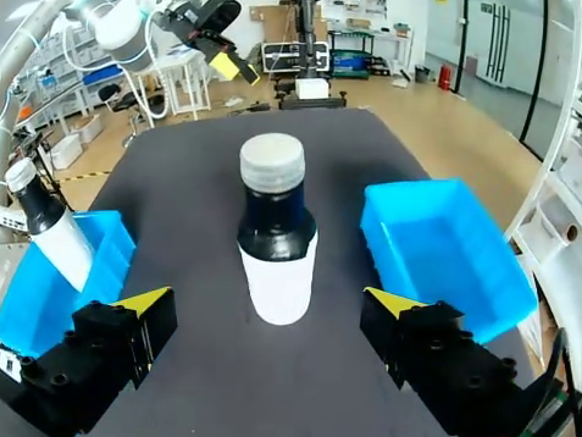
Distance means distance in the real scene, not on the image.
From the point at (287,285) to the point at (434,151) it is two hundred sixteen centimetres.
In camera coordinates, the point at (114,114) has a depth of two hundred eighty-six centimetres.
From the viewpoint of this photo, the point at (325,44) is two hundred eighty-one centimetres away.
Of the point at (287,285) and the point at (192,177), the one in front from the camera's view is the point at (287,285).
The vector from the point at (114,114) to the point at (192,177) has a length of three hundred sixty-five centimetres.
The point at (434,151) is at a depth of one hundred eighty-nine centimetres.
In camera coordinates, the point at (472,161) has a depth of one hundred seventy-eight centimetres.
